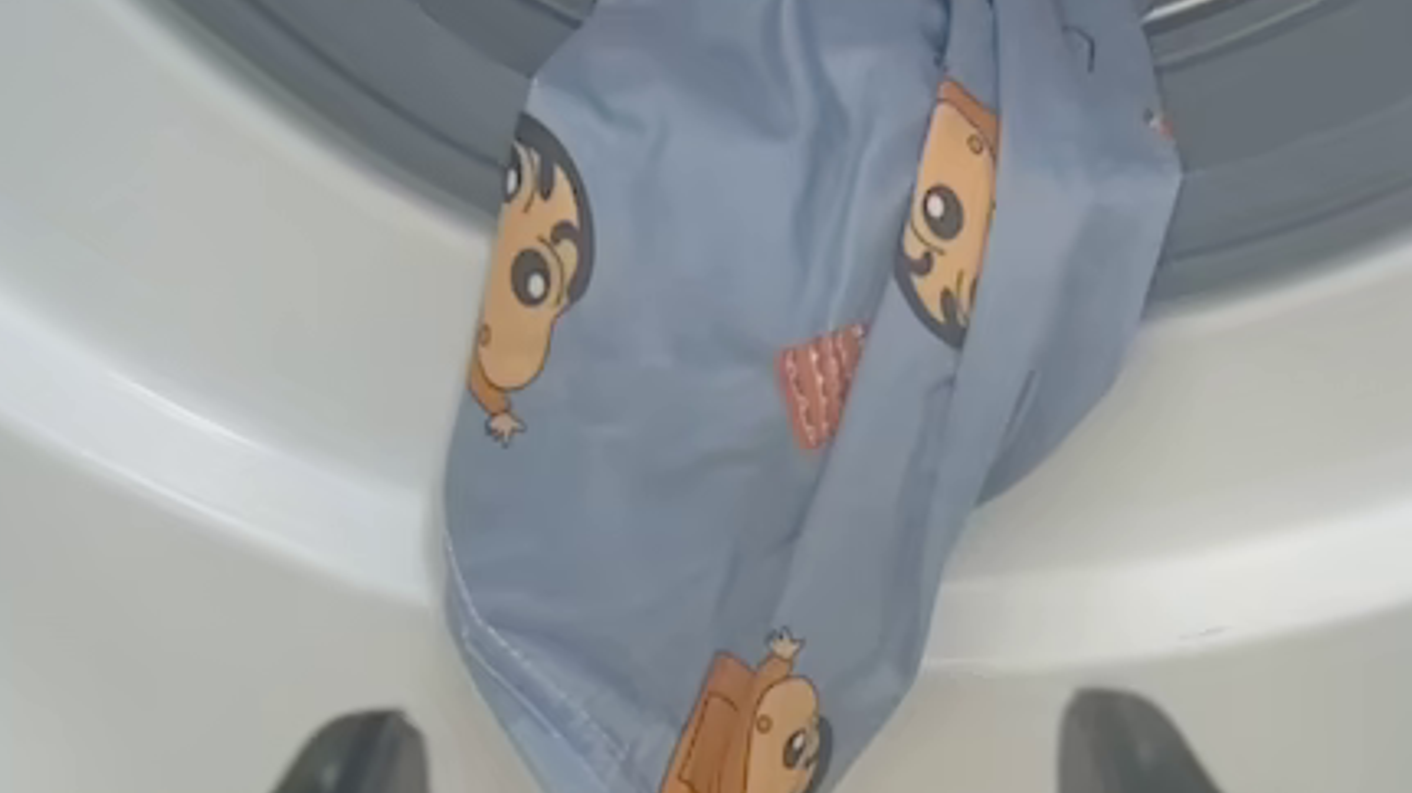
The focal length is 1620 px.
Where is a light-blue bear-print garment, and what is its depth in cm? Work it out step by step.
Location: (837, 194)
Opposite edges: (506, 184), (984, 496)
Apparent span = sqrt((984 - 506)**2 + (496 - 184)**2) = 571 px
Real span ~ 9.4 cm
Distance from the camera = focal length * real span / apparent span = 1620 * 9.4 / 571 = 26.7 cm
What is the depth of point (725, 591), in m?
0.28
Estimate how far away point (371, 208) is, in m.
0.27
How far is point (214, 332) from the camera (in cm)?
28.5
